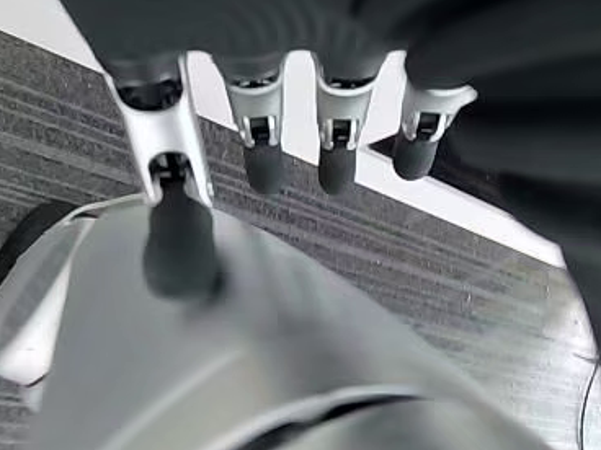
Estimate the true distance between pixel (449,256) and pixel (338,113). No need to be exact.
686 mm.
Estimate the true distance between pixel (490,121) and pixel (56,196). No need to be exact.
535 mm.
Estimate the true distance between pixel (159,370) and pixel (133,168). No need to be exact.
506 mm.
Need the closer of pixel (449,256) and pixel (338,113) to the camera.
Pixel (338,113).
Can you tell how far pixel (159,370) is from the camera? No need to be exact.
89 mm.
